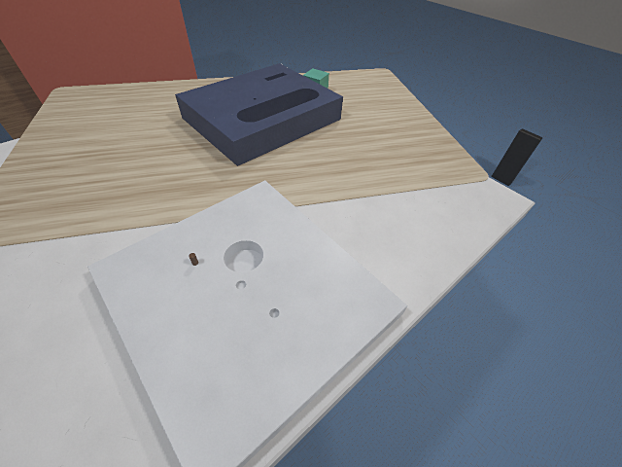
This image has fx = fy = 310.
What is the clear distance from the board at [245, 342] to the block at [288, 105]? roughly 61 millimetres
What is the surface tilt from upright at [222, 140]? roughly 1°
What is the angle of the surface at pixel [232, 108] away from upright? roughly 89°
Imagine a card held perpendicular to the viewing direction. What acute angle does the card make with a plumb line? roughly 49°
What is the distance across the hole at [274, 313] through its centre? roughly 8 millimetres
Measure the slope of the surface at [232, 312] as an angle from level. roughly 0°
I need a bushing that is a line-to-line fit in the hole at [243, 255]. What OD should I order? roughly 37 millimetres
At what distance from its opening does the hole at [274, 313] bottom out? roughly 6 millimetres
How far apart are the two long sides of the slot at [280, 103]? roughly 37 millimetres
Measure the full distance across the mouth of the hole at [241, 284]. roughly 9 millimetres
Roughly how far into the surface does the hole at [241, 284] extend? roughly 4 millimetres
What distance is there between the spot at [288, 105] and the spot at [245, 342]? roughly 367 millimetres
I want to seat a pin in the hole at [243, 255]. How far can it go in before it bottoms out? roughly 15 millimetres
